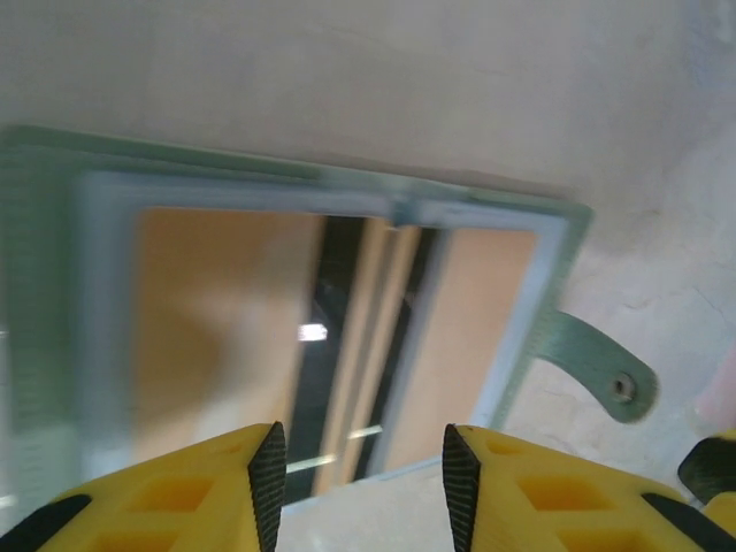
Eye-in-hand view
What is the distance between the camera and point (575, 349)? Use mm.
About 169 mm
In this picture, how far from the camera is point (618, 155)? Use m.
About 0.156 m
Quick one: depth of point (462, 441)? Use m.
About 0.079 m
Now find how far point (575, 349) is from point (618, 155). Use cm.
About 7.1 cm
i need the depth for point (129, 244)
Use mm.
About 82 mm
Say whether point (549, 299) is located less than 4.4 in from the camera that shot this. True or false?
False
